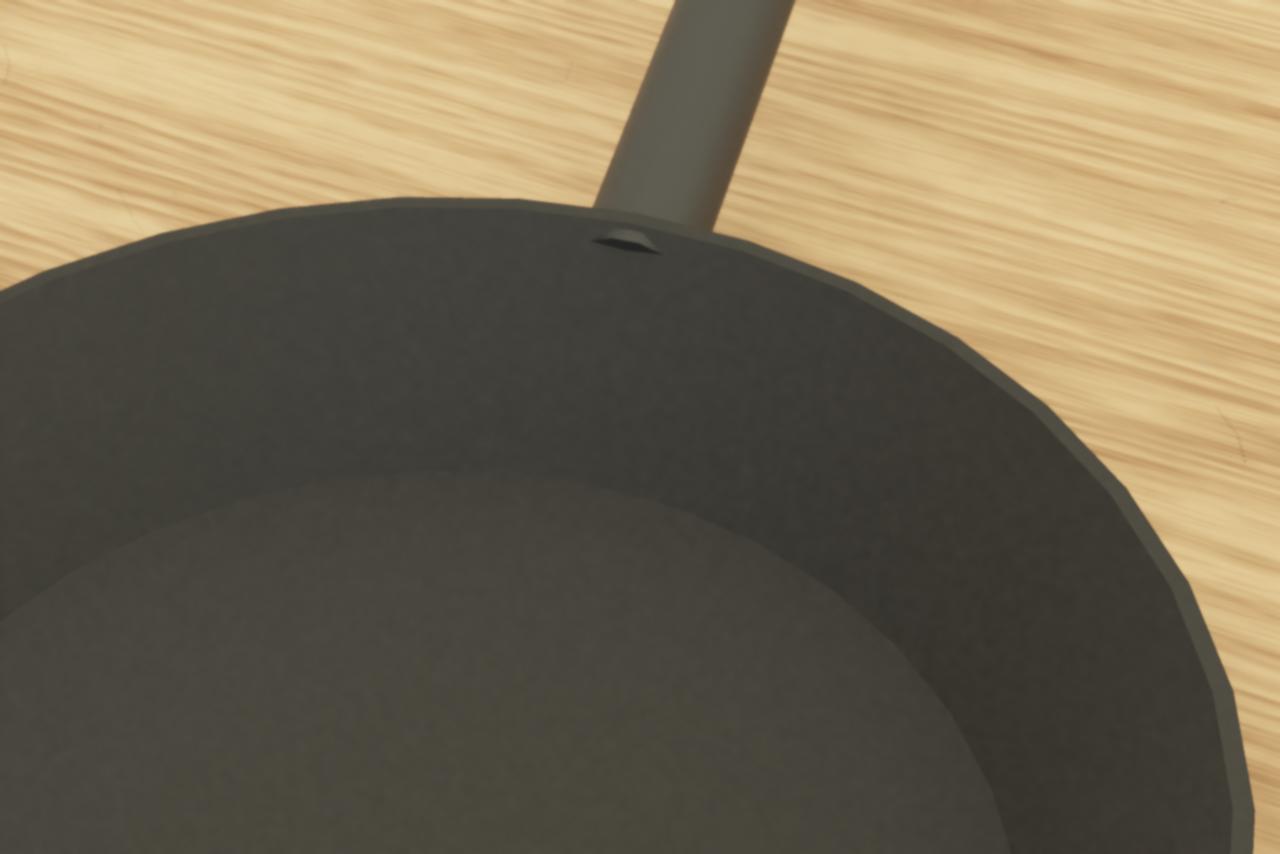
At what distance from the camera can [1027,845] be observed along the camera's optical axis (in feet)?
1.237

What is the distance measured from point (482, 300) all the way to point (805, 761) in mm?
101

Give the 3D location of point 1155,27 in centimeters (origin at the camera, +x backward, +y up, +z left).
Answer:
(-54.4, 8.8, -11.4)

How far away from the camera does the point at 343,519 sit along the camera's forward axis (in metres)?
0.433

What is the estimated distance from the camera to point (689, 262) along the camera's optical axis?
0.424m

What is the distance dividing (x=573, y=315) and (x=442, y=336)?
0.024 meters

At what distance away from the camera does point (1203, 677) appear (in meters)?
0.352

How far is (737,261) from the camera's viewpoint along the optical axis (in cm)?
42.1

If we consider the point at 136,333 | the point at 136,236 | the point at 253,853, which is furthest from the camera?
the point at 136,236

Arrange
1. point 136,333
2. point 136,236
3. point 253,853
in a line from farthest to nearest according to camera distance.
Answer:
point 136,236
point 136,333
point 253,853

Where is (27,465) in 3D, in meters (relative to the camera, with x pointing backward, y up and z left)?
(-0.419, -0.007, 0.104)

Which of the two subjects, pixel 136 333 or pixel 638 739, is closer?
pixel 638 739

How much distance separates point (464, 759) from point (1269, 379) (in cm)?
17.2

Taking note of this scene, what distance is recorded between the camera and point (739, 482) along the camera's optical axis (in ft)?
1.403

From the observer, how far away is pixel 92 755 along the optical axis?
15.59 inches

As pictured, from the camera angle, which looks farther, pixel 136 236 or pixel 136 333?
pixel 136 236

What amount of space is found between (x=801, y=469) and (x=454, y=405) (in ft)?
0.209

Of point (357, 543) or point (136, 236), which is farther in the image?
point (136, 236)

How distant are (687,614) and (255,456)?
8.3cm

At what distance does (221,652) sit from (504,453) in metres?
0.063

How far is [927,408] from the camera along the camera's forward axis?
1.331 ft

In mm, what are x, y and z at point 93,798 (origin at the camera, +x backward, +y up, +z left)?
(-390, -59, 86)

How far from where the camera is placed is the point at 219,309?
42.9 cm
